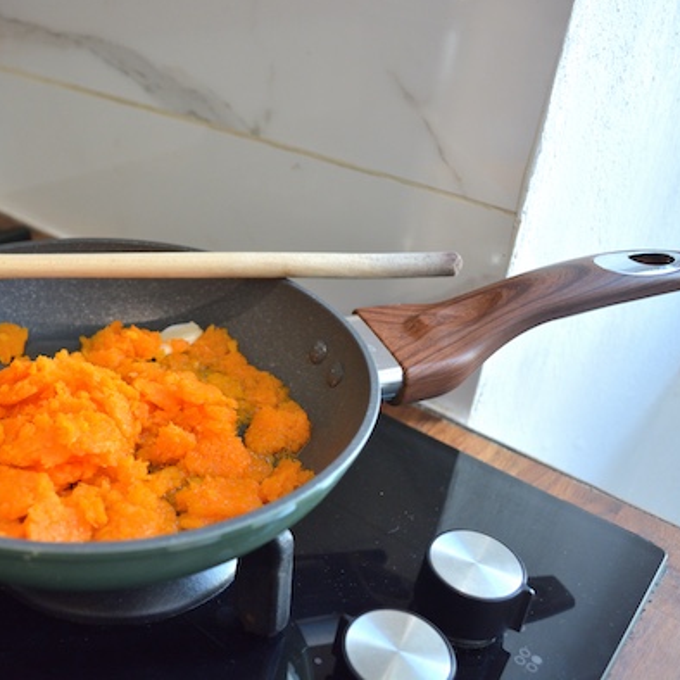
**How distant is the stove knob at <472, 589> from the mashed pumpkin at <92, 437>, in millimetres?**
Best guess: 155 mm.

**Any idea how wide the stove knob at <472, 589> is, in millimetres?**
Around 40 mm, I'd say.

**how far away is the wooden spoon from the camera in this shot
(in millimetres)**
The wooden spoon sits about 561 mm away.

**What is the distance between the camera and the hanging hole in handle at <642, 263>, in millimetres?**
It's 545 mm away.

